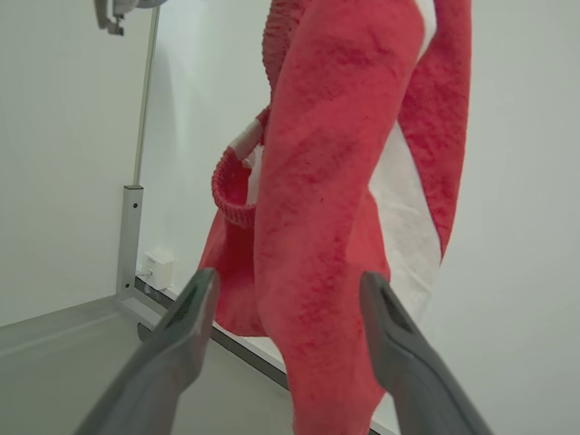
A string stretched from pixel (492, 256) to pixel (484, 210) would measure 7.8cm.
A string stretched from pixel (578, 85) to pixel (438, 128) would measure 53.4cm.
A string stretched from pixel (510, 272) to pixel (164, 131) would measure 90.9cm.
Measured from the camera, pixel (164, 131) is 103.3cm away.
